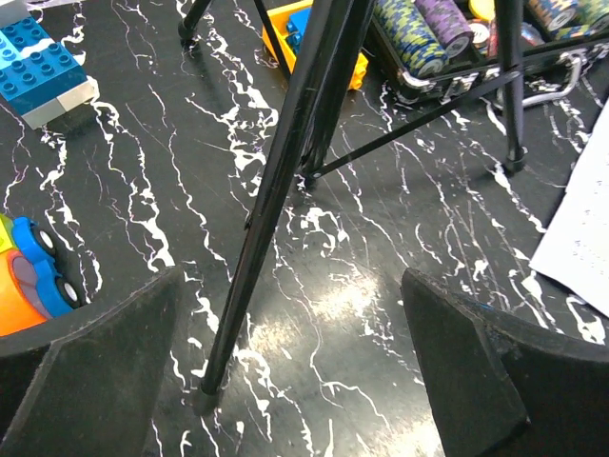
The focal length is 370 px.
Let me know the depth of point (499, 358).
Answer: 8.0 centimetres
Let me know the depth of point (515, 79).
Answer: 23.9 centimetres
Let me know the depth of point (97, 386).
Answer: 8.5 centimetres
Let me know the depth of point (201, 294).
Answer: 29.3 centimetres
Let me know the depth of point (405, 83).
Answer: 35.2 centimetres
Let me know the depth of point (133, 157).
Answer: 33.0 centimetres
